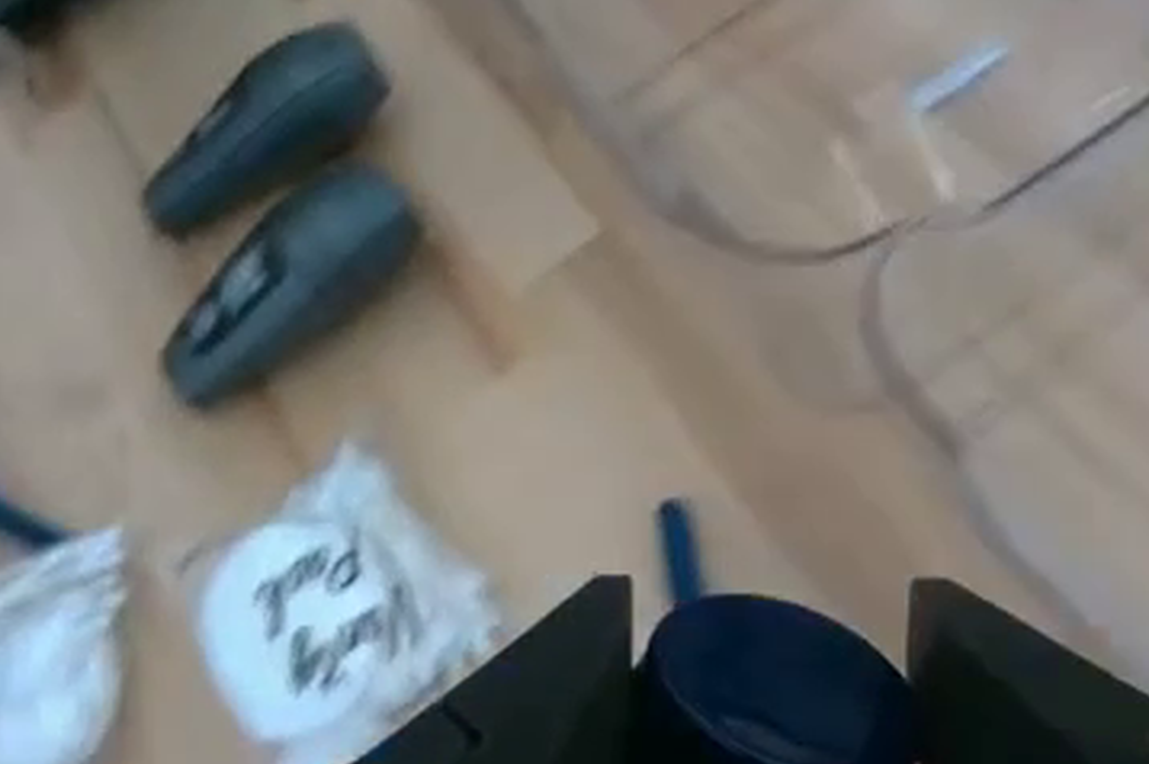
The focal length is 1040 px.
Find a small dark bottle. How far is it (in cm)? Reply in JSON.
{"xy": [775, 739], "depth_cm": 9.4}
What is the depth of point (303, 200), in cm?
36.1
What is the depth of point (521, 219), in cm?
39.1
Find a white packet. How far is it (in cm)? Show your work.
Location: (348, 608)
Opposite edges: (228, 705), (435, 533)
Size in the image = √((435 - 228)² + (705 - 533)²) = 269 px
Actual size ≈ 7.9 cm
Depth = focal length · actual size / size in the image = 1040 · 7.9 / 269 = 30.5 cm
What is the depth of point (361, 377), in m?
0.376
